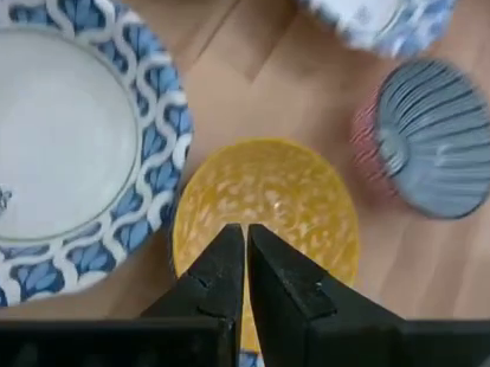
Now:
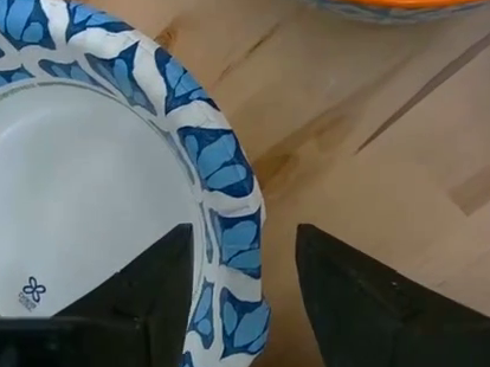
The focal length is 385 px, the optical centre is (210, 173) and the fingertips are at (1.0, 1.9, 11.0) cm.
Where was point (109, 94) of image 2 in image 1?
[56, 34]
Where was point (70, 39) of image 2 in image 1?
out of view
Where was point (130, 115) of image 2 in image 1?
[79, 54]
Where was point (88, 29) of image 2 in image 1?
out of view
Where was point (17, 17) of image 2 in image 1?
out of view
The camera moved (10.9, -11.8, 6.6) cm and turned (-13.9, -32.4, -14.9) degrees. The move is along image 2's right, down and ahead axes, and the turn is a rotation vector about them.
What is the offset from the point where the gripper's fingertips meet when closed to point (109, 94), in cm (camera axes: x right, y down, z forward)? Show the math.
Same point in image 1: (56, 34)
Lens distortion: small
With the camera's turn undone = (56, 34) rotated by (13.9, 32.4, 14.9) degrees = (334, -88)
Shift in x = 334 - 109 = 225 px
Pixels from centre = 334 - 210 = 124 px
Depth = (focal length * move right - pixels from centre * move ahead) / shift = (385 * 10.9 - 124 * 6.6) / 225 = (4196.5 - 818.4) / 225 = 3378.1 / 225 = 15.0 cm
Right of the camera = (x - centre x) * depth / focal length = (109 - 210) * 15.0 / 385 = -3.9 cm
Down from the camera = (y - centre y) * depth / focal length = (94 - 173) * 15.0 / 385 = -3.1 cm
From the fingertips = (right, down, depth) - fingertips = (-3.9, -3.1, 15.0) - (1.0, 1.9, 11.0) = (-4.9, -5.0, 4.0) cm
Between the fingers? no
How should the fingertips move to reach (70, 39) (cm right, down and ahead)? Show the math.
Same point in image 1: out of view, so can't triangulate
Depth by eye ~ 12.4 cm
Right of the camera = (x - centre x) * depth / focal length = (70 - 210) * 12.4 / 385 = -4.5 cm
Down from the camera = (y - centre y) * depth / focal length = (39 - 173) * 12.4 / 385 = -4.3 cm
From the fingertips = (right, down, depth) - fingertips = (-4.5, -4.3, 12.4) - (1.0, 1.9, 11.0) = (-5.5, -6.2, 1.4) cm
Between the fingers? no
